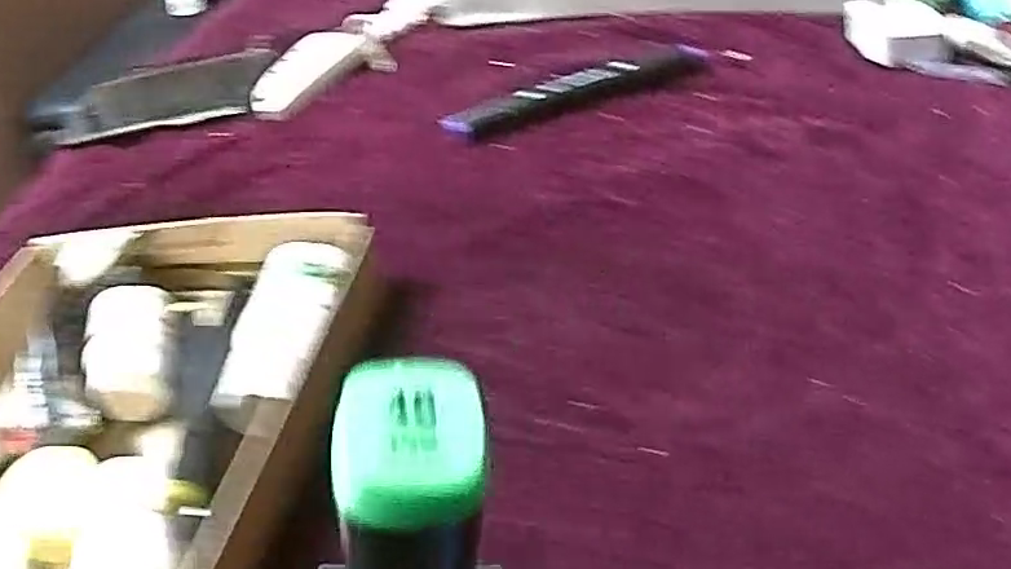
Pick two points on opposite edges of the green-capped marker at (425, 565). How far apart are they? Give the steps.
Physical span ≈ 1.3 cm
Edges: (348, 565), (476, 565)
Apparent span = 476 − 348 = 128 px
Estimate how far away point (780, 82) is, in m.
0.368
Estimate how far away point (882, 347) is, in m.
0.248
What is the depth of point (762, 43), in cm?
39.5
